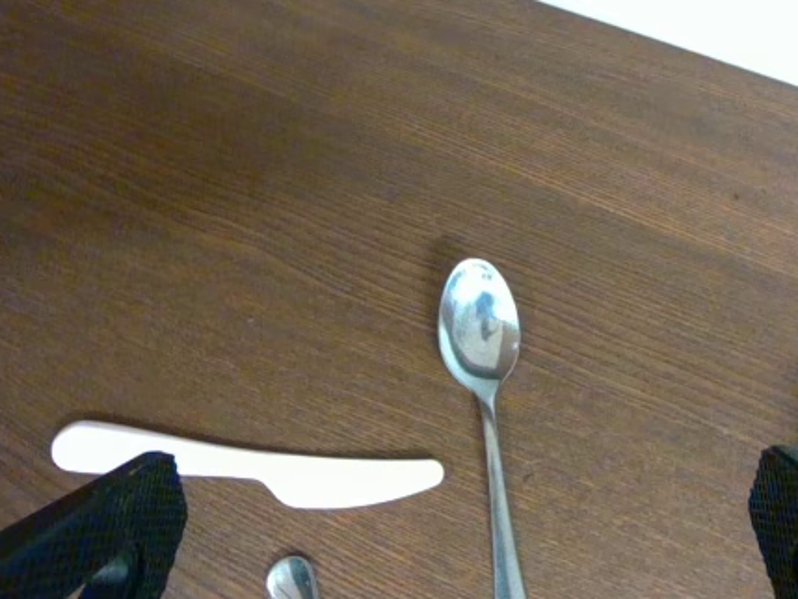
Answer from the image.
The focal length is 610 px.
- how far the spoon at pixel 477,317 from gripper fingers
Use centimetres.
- ~20.1cm
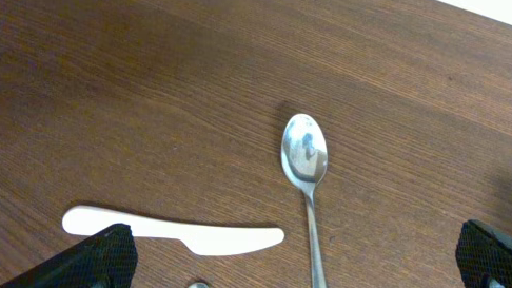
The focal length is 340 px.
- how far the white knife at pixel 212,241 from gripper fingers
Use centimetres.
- ~20.4cm
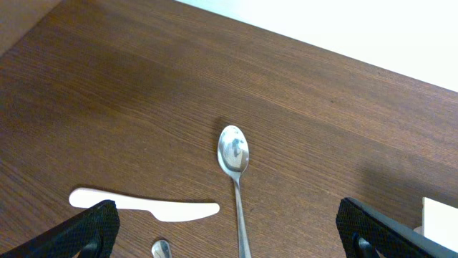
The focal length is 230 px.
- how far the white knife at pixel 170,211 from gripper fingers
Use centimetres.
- ~20.4cm
